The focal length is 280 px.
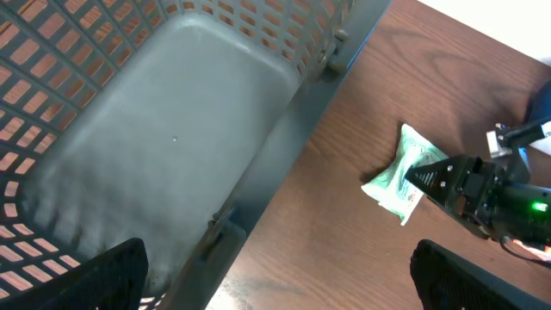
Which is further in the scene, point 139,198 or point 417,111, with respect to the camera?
point 417,111

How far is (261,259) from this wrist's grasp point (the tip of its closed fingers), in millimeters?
302

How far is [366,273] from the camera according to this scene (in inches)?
15.12

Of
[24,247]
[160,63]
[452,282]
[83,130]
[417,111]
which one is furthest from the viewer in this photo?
[417,111]

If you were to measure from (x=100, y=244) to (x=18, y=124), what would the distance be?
16.6 centimetres

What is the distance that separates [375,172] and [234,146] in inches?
8.38

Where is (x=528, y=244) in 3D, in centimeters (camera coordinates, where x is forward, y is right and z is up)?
(27.5, 25.0, -8.8)

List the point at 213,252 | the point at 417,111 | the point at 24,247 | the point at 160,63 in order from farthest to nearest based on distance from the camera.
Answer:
1. the point at 417,111
2. the point at 160,63
3. the point at 24,247
4. the point at 213,252

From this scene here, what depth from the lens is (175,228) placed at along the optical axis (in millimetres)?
357

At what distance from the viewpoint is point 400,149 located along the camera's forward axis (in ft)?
1.331

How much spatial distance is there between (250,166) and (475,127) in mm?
468

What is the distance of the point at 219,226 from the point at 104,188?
310mm

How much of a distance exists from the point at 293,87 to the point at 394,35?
8.72 inches

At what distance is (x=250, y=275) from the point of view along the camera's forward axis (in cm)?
37.1

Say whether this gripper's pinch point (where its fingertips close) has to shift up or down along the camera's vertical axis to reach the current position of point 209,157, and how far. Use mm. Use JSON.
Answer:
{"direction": "up", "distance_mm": 32}

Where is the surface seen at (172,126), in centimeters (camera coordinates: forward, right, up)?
(38.7, -14.5, 4.1)

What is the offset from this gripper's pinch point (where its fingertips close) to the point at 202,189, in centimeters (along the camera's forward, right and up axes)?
(27.6, -9.8, -1.0)

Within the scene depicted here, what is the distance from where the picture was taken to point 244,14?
0.374m

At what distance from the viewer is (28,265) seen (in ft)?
0.915

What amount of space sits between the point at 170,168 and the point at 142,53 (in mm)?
172

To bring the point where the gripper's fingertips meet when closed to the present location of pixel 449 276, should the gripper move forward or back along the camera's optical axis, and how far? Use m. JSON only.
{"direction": "back", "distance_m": 0.019}

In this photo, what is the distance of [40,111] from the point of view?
0.313 m

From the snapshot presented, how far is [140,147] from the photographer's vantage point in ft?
1.235

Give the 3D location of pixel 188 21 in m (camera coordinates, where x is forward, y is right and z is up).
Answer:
(0.420, -0.135, 0.204)

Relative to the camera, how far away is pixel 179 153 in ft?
1.244

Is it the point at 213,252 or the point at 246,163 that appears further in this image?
the point at 246,163

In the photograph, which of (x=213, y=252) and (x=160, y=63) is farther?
(x=160, y=63)
